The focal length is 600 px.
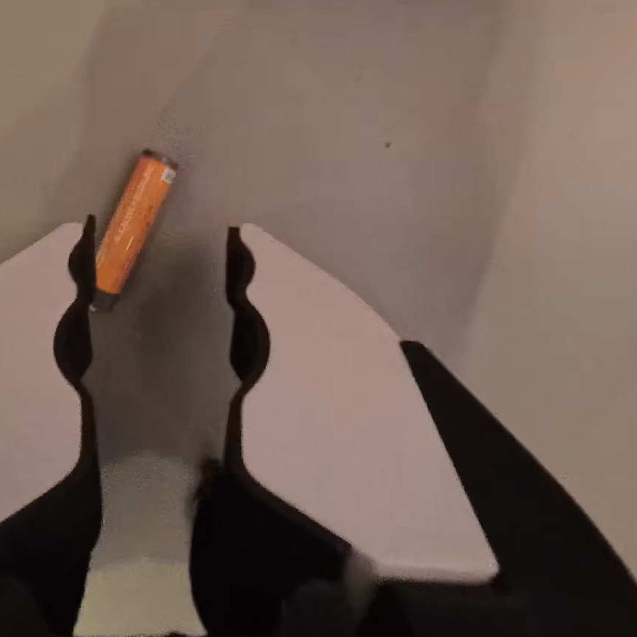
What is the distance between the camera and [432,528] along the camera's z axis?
74 millimetres

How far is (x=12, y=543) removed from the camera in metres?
0.06

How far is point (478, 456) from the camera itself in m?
0.08

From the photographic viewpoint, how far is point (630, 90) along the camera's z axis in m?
0.18

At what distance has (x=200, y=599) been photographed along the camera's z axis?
0.582ft

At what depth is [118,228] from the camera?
0.475 feet

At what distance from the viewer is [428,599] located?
0.221 ft
